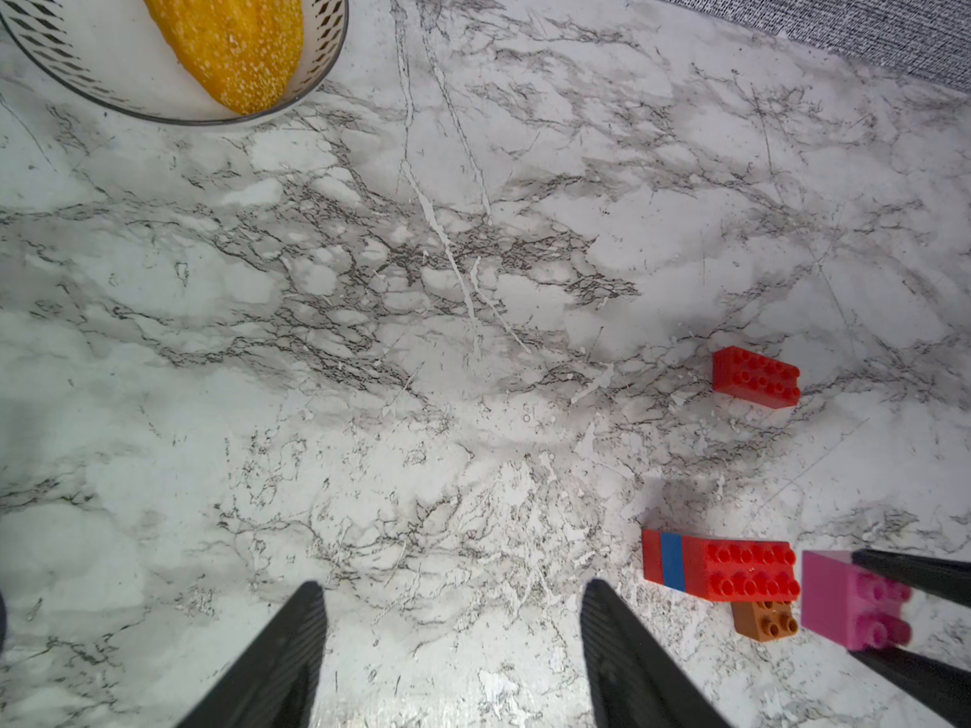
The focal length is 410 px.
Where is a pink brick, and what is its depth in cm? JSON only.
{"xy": [847, 596], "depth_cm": 16.1}
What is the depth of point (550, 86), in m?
0.360
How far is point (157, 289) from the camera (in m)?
0.253
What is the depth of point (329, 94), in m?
0.311
